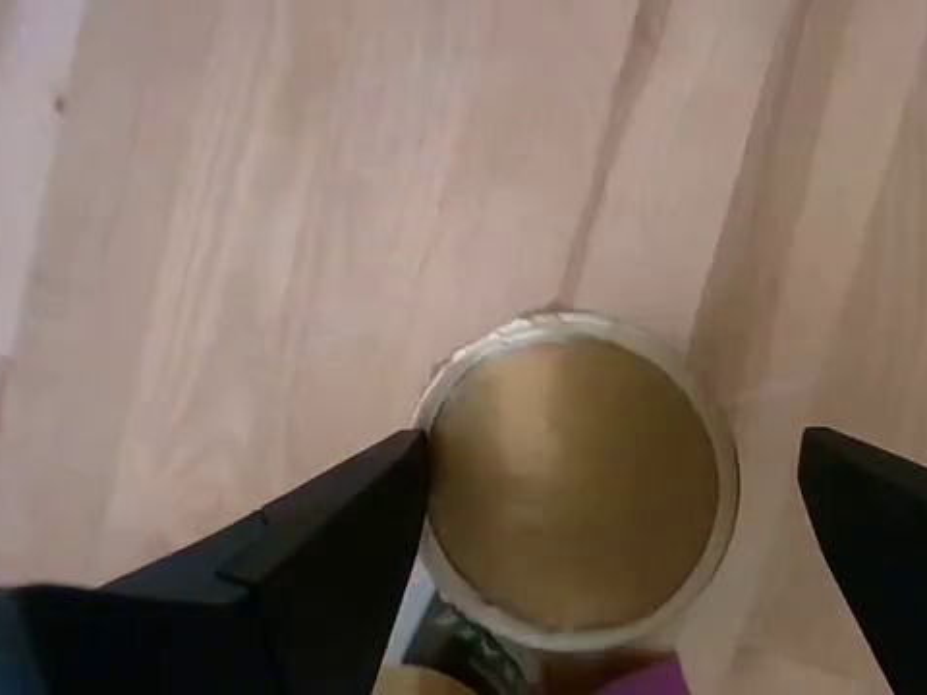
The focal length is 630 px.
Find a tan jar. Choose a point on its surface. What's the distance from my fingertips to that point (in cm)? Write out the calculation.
Where the fingertips would meet: pixel (605, 462), depth ≈ 11.0 cm
Tan jar: pixel (572, 483), depth ≈ 10.9 cm
Forward = object depth - fingertip depth = 10.9 - 11.0 = -0.1 cm
Right of the fingertips ≈ -0.6 cm
Down from the fingertips ≈ 0.4 cm
Total distance = sqrt(forward^2 + right^2 + down^2) = sqrt((-0.1)^2 + (-0.6)^2 + 0.4^2) = 0.7 cm
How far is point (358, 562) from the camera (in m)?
0.08
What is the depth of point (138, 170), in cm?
21.8
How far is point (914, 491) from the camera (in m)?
0.08
